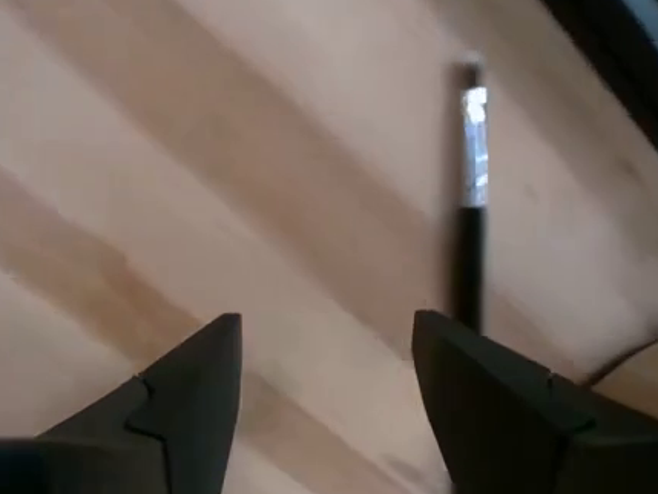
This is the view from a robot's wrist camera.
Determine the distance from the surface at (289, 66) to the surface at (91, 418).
About 3.6 inches.
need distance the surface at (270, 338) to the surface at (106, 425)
My estimate is 2.8 inches.
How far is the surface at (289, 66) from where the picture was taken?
I'd estimate 4.7 inches.
